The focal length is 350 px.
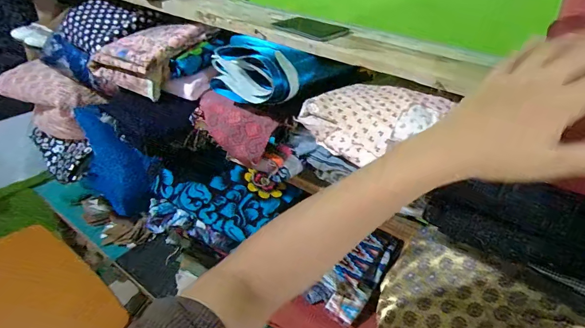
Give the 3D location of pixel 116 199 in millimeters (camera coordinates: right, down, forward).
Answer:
(-484, 99, 952)

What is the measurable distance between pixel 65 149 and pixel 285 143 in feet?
2.53

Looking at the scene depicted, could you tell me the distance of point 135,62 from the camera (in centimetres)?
59.3

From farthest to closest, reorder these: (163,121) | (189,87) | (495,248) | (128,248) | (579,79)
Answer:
(128,248) → (163,121) → (189,87) → (495,248) → (579,79)

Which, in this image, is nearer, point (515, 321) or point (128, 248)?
point (515, 321)

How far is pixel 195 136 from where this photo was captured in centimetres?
66.2

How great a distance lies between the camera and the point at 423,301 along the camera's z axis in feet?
1.34

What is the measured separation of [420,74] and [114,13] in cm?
67.2

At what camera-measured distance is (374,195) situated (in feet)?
0.90

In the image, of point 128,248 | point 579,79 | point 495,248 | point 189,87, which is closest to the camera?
point 579,79

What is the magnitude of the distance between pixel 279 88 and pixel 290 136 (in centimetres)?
8.8

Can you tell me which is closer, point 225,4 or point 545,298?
point 545,298

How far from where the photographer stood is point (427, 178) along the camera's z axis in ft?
0.88

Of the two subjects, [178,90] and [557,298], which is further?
[178,90]

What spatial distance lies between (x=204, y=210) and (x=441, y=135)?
0.48 m

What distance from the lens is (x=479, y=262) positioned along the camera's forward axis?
40.9 centimetres

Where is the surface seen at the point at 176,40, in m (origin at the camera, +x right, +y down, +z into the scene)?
(-0.205, -0.218, 0.620)

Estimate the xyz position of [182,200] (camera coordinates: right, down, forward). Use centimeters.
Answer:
(-20.9, 6.9, 66.0)

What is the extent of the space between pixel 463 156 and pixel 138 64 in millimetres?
537

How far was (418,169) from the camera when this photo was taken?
270 mm

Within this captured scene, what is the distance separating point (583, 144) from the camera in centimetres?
23.1

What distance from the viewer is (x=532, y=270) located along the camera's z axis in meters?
0.38

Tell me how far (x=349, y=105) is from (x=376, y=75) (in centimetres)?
25.9
